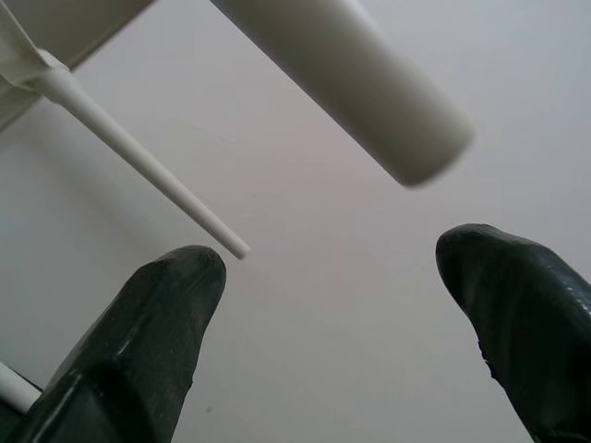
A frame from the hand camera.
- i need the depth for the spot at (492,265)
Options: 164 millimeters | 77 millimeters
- 77 millimeters
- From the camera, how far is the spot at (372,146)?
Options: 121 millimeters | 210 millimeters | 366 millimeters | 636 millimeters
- 121 millimeters
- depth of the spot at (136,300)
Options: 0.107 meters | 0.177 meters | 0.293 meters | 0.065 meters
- 0.065 meters
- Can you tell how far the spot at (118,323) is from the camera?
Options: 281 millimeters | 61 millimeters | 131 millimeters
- 61 millimeters
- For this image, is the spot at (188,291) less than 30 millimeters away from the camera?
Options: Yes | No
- No
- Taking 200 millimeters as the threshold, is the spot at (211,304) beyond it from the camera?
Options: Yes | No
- No
